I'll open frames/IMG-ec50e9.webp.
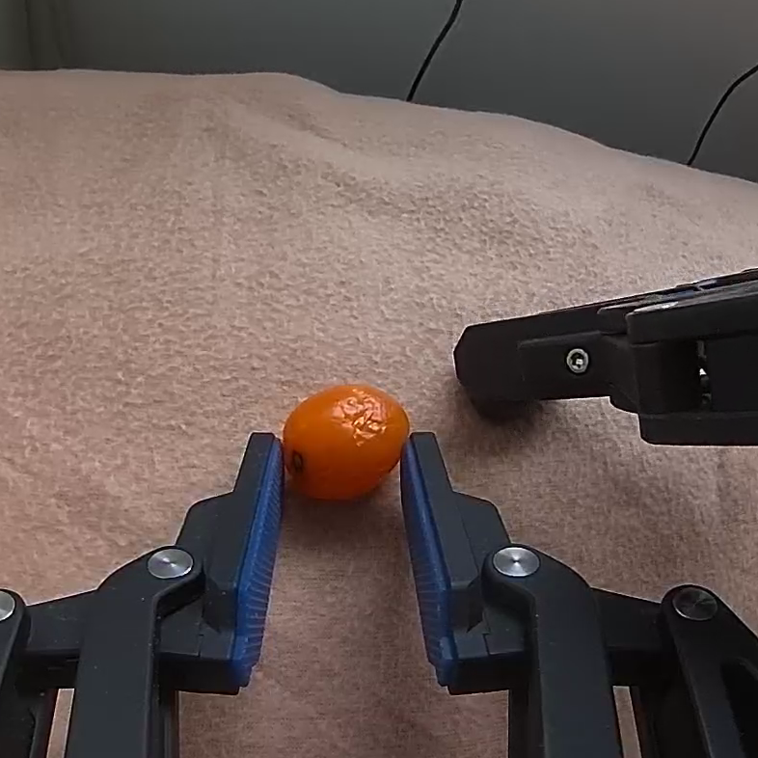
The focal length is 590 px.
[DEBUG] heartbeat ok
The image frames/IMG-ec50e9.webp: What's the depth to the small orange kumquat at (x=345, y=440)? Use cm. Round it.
Around 12 cm
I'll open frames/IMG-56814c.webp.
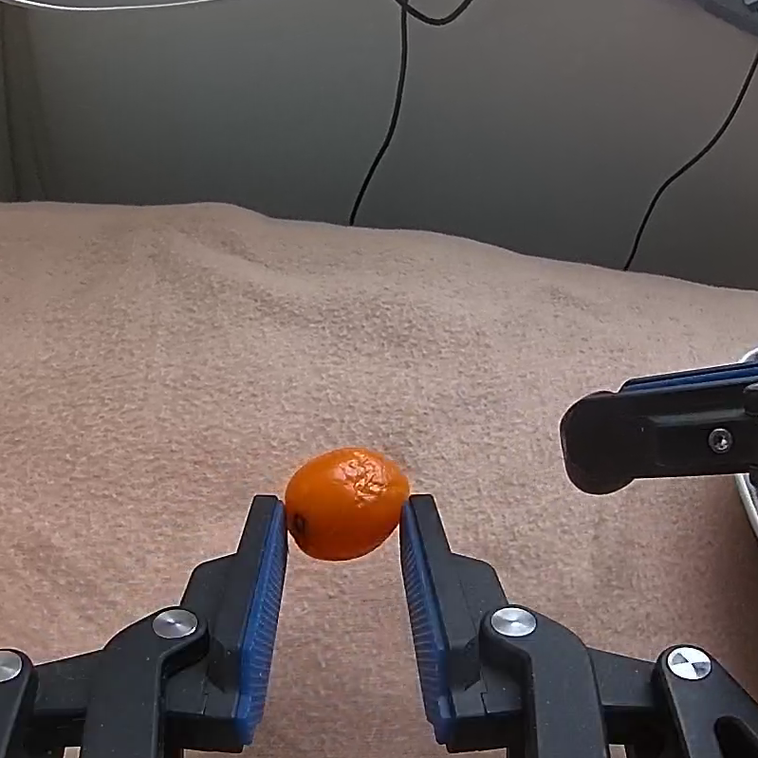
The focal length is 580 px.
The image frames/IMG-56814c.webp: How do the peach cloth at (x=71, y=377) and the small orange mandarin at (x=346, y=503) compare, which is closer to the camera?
The small orange mandarin
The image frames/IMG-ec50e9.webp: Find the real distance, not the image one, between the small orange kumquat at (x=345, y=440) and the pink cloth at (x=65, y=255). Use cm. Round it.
Around 10 cm
